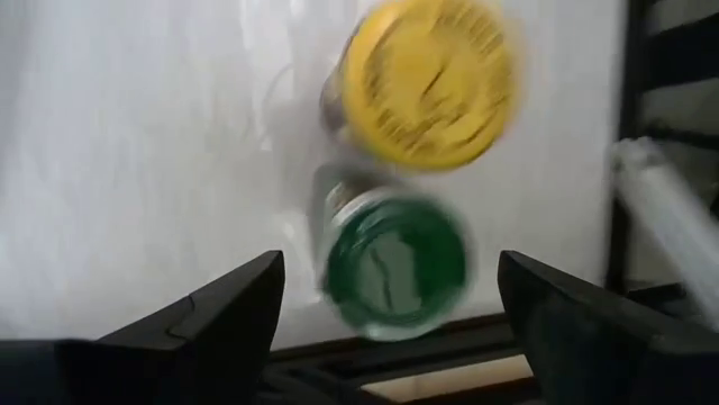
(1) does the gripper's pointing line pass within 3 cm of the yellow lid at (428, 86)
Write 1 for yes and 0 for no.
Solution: 0
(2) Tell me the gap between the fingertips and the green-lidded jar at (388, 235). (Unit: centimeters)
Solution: About 1.3 cm.
